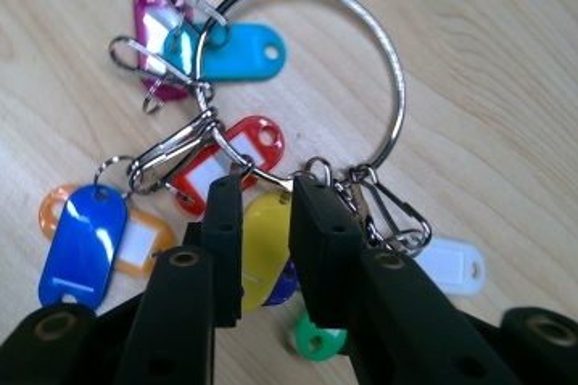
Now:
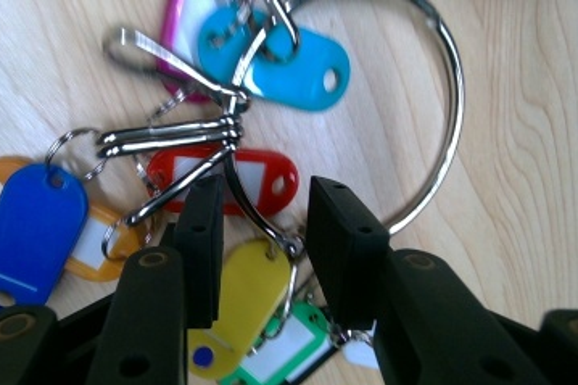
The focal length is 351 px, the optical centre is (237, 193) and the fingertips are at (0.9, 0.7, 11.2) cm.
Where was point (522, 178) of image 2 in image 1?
[481, 74]
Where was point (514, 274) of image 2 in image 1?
[538, 161]
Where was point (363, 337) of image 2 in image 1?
[406, 245]
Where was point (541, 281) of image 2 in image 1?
[574, 160]
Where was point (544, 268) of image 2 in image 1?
[567, 146]
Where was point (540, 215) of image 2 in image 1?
[522, 99]
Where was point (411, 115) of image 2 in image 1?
[350, 57]
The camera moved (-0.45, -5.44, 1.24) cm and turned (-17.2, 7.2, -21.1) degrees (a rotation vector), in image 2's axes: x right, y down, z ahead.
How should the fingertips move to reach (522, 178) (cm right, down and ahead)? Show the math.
In image 1: (481, 74)
Lens distortion: small
Without the rotation = (481, 74) rotated by (17.2, -7.2, 21.1) degrees = (489, 57)
Disparity in y = 57 - 178 = -121 px
Pixels from centre = 57 - 193 = -136 px
Depth = (focal length · move down - pixels from centre · move ahead) / disparity = (351 · (-5.44) - (-136) · 1.24) / (-121) = (-1909.44 - (-168.64)) / (-121) = -1740.8 / (-121) = 14.4 cm
Right of the camera = (x - centre x) · depth / focal length = (522 - 237) · 14.4 / 351 = 11.7 cm
Down from the camera = (y - centre y) · depth / focal length = (178 - 193) · 14.4 / 351 = -0.6 cm
From the fingertips = (right, down, depth) - fingertips = (11.7, -0.6, 14.4) - (0.9, 0.7, 11.2) = (10.8, -1.3, 3.2) cm
Between the fingers? no
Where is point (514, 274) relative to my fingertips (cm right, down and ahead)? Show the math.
In image 1: (538, 161)
Lens distortion: small
Without the rotation = (538, 161) rotated by (17.2, -7.2, 21.1) degrees = (486, 159)
Disparity in y = 159 - 274 = -115 px
Pixels from centre = 159 - 193 = -34 px
Depth = (focal length · move down - pixels from centre · move ahead) / disparity = (351 · (-5.44) - (-34) · 1.24) / (-115) = (-1909.44 - (-42.16)) / (-115) = -1867.28 / (-115) = 16.2 cm
Right of the camera = (x - centre x) · depth / focal length = (514 - 237) · 16.2 / 351 = 12.8 cm
Down from the camera = (y - centre y) · depth / focal length = (274 - 193) · 16.2 / 351 = 3.7 cm
From the fingertips = (right, down, depth) - fingertips = (12.8, 3.7, 16.2) - (0.9, 0.7, 11.2) = (11.9, 3.0, 5.0) cm
Between the fingers? no
